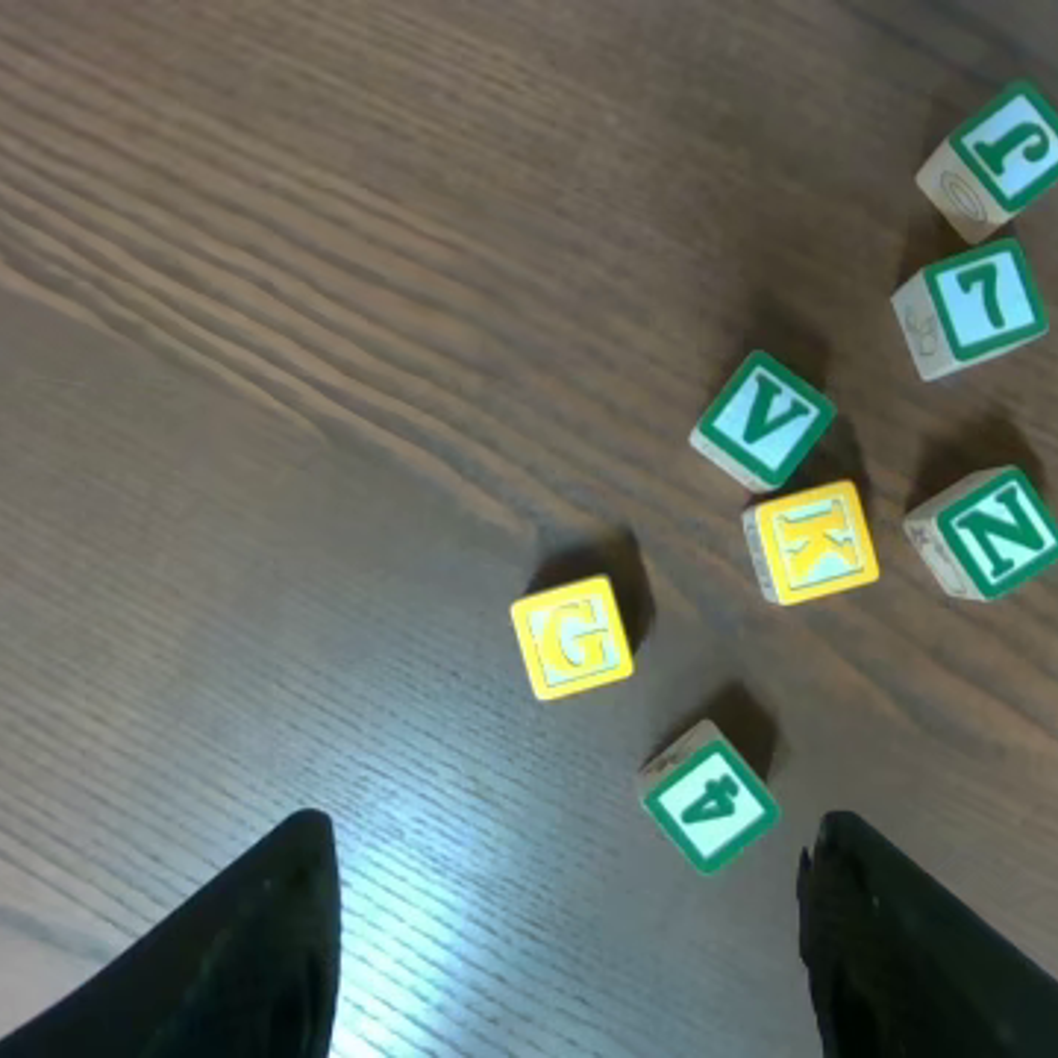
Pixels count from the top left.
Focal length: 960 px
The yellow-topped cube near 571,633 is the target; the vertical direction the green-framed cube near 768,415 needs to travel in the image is down.
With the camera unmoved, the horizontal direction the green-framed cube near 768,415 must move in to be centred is left.
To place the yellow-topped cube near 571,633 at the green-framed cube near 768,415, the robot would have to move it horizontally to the right in the image.
